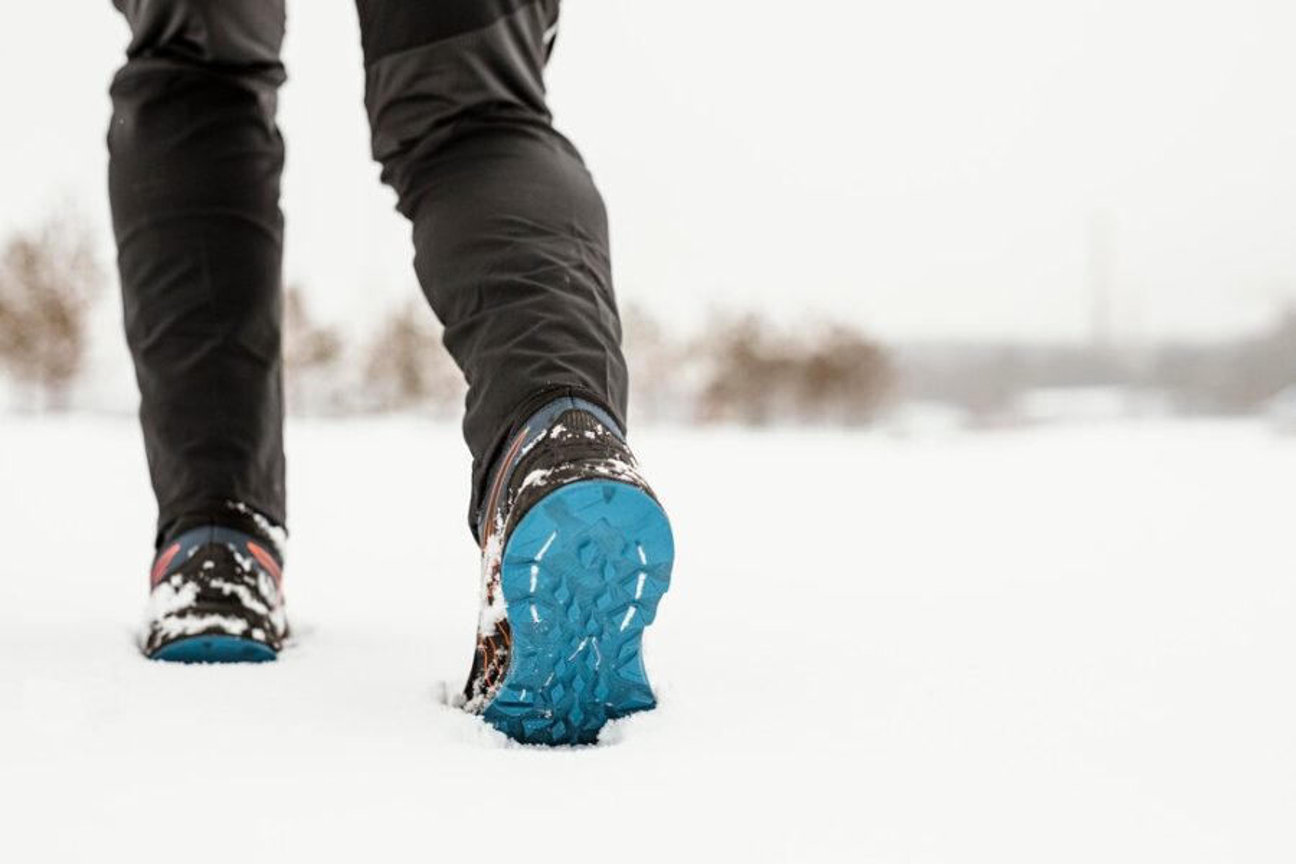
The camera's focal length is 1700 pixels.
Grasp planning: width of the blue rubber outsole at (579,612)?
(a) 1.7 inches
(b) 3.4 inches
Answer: b
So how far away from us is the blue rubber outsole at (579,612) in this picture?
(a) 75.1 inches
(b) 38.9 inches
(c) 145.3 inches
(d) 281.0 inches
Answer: b
